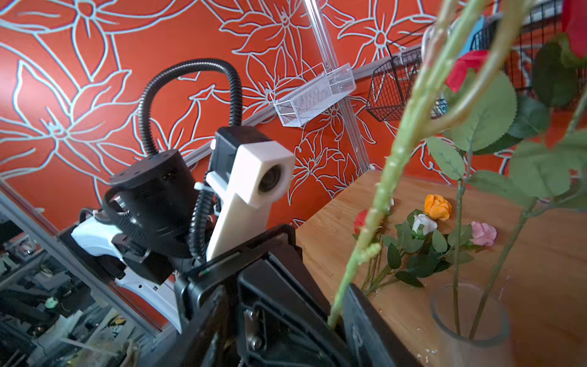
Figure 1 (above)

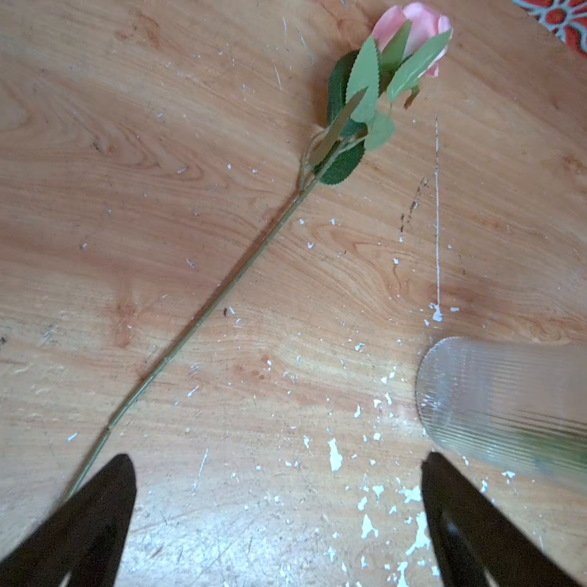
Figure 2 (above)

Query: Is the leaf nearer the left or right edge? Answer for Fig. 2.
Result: right
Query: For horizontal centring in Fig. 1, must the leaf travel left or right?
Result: left
